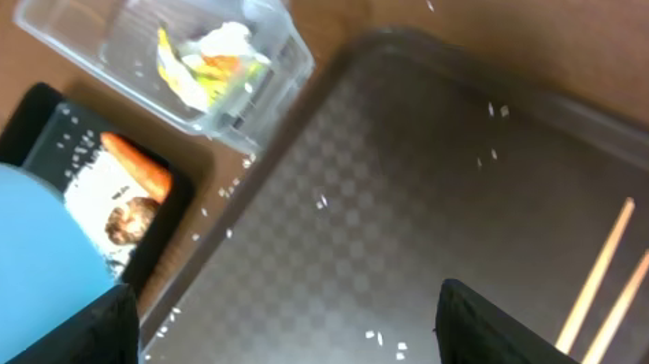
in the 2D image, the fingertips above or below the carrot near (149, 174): below
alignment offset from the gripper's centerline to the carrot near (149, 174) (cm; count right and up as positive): (-12.9, -11.7)
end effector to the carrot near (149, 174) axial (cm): 30.0
